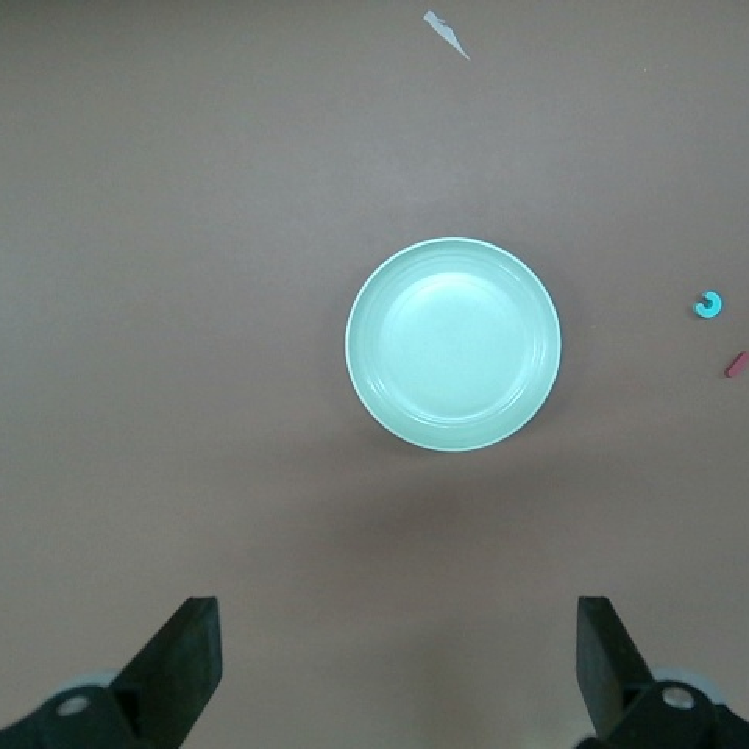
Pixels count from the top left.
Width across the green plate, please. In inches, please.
8 inches
